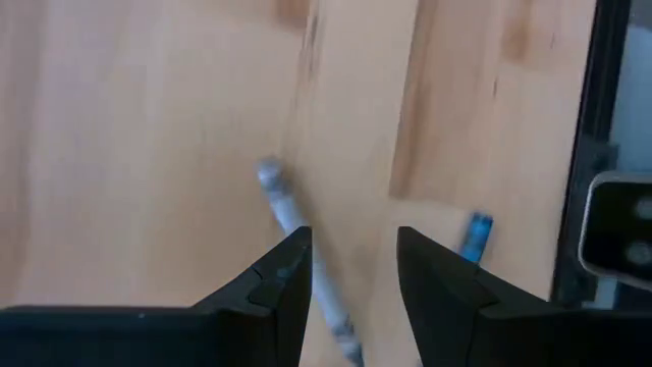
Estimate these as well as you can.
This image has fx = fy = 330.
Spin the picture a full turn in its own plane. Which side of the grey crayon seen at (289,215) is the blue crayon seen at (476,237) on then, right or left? right
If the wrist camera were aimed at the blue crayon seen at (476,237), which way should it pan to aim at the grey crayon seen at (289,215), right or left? left
